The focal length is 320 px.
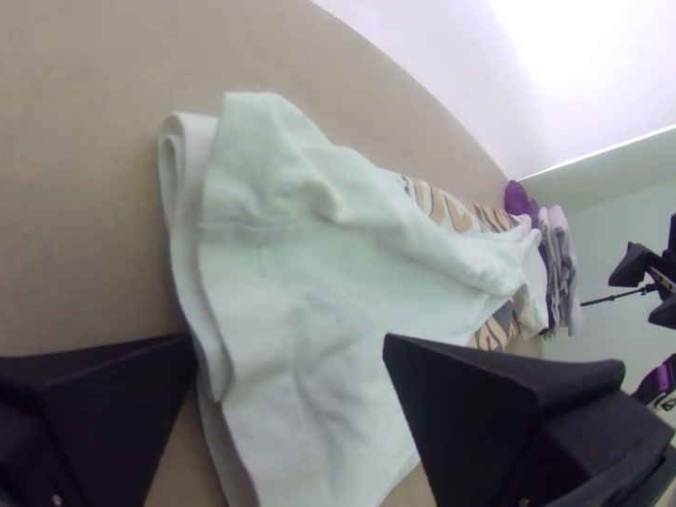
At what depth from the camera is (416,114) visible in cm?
34.4

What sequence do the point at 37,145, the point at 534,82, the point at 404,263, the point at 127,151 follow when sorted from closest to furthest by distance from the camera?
1. the point at 37,145
2. the point at 127,151
3. the point at 404,263
4. the point at 534,82

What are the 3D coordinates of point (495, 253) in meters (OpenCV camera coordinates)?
(0.165, 0.000, 0.311)

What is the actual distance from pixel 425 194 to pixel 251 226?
0.629ft

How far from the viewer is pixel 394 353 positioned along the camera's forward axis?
99 mm

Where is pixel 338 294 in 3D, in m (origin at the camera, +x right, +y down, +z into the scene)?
(0.000, 0.016, 0.129)

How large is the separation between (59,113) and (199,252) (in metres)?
0.084

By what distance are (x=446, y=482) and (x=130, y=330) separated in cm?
10.8

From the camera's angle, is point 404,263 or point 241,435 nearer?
point 241,435

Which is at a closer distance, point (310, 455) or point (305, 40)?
point (310, 455)

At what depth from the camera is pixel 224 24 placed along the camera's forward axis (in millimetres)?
156

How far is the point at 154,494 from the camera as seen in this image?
77 mm

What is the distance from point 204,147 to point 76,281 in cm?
6.2

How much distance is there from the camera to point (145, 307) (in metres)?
0.097

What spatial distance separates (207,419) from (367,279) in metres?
0.089

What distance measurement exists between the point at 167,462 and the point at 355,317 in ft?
0.311

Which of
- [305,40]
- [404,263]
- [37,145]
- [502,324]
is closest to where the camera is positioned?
[37,145]

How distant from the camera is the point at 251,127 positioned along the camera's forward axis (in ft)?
0.296

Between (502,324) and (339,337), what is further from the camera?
(502,324)

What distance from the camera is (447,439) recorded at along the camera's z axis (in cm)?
6.9

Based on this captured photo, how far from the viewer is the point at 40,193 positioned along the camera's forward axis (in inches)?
2.90

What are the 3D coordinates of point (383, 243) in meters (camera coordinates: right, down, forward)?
(0.022, -0.005, 0.157)

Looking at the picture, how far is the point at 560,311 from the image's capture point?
0.621 metres
